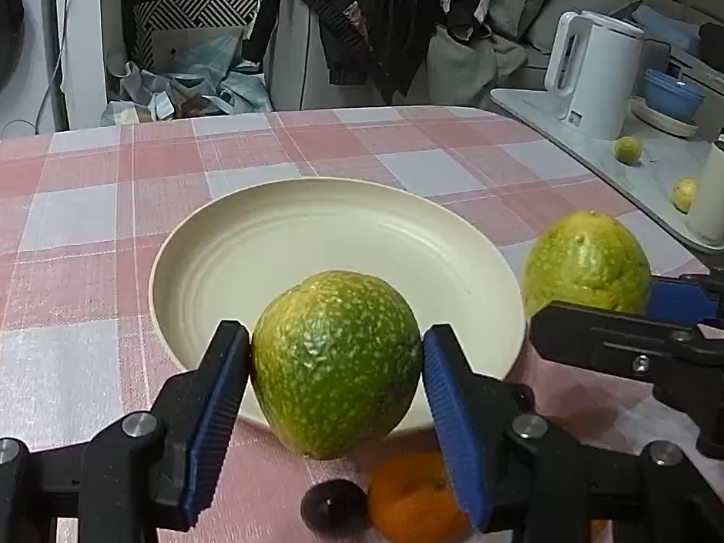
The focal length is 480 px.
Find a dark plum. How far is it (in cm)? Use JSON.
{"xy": [332, 506], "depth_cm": 15.0}
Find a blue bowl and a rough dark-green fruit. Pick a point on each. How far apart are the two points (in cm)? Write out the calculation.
Blue bowl: at (671, 94), depth ≈ 89.7 cm
Rough dark-green fruit: at (336, 363), depth ≈ 11.1 cm
Gap across the image ≈ 85.5 cm
Depth gap = 89.7 - 11.1 = 78.6 cm
Total distance = √(gap across the image² + depth gap²) = √(85.5² + 78.6²) = 116.1 cm
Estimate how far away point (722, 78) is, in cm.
105.1
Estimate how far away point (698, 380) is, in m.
0.08
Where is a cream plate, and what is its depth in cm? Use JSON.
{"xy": [270, 259], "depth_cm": 28.5}
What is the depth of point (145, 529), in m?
0.05
